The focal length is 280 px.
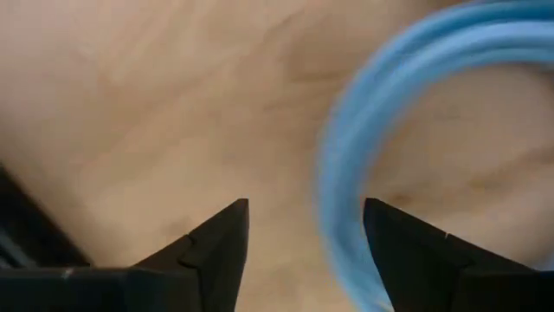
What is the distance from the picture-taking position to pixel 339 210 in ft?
0.397

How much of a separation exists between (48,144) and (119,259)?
73 mm

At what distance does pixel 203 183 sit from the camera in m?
0.137

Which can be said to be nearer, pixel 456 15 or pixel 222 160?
pixel 456 15

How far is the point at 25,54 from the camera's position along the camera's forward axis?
0.127 metres

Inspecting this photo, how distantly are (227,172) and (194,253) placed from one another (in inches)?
2.79

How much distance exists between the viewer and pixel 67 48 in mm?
123

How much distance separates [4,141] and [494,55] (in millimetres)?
223

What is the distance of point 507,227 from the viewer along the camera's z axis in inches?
4.81

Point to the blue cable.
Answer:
[347, 156]

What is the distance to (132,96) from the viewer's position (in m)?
0.127

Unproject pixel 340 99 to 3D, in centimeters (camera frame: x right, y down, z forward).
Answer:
(2.5, -2.4, 11.3)

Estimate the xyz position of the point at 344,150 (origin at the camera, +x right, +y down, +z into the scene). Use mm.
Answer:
(26, -3, 110)

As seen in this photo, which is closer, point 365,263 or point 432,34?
point 432,34

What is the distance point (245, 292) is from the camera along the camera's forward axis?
0.516 feet

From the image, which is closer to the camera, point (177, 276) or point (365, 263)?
point (177, 276)

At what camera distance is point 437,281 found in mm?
64

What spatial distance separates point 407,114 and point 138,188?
13.2cm
